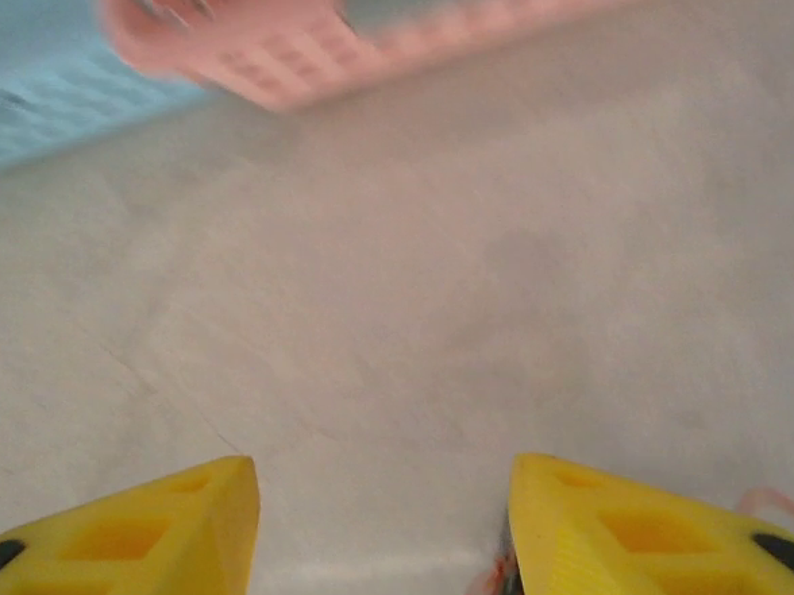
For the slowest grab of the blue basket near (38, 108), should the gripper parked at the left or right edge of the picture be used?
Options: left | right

right

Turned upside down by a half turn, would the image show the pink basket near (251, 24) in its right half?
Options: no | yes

yes

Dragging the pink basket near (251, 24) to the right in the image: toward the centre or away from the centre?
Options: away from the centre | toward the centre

toward the centre

